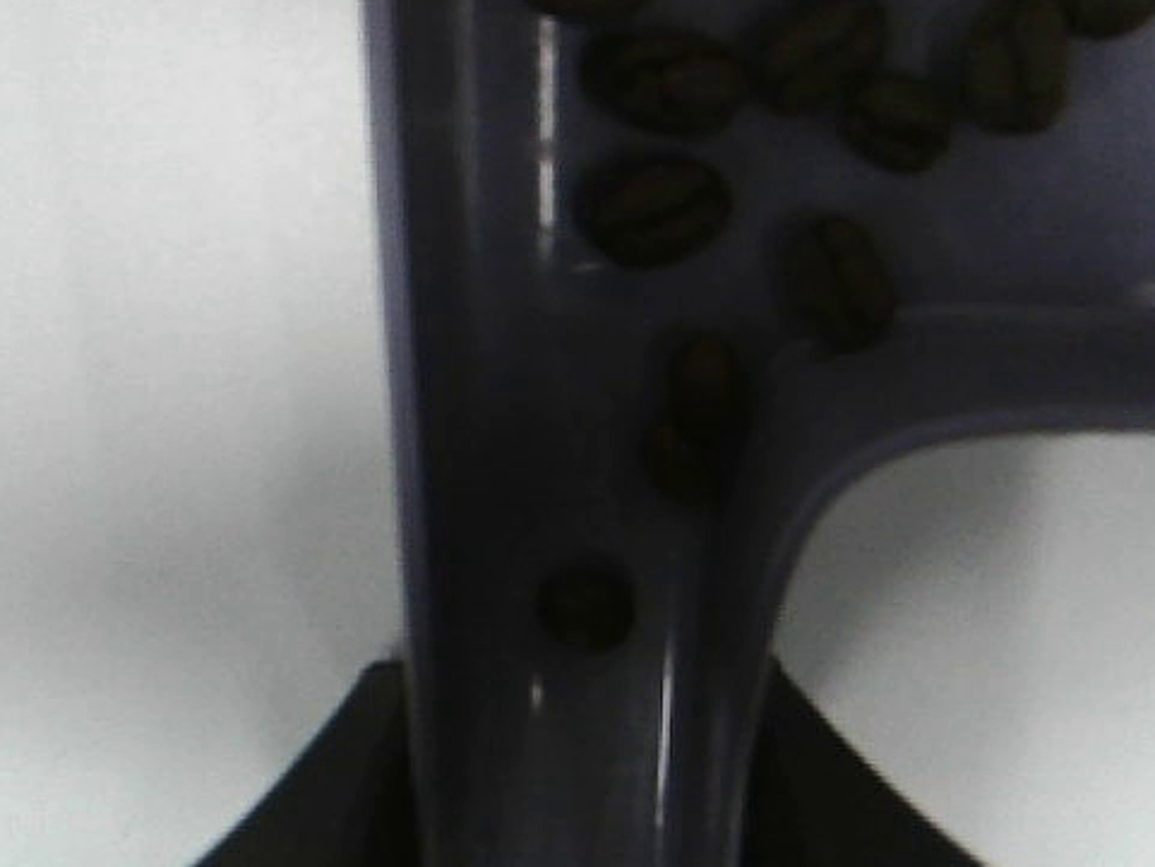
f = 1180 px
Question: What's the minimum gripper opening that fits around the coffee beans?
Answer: 10 millimeters

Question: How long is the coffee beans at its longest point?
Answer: 15 millimeters

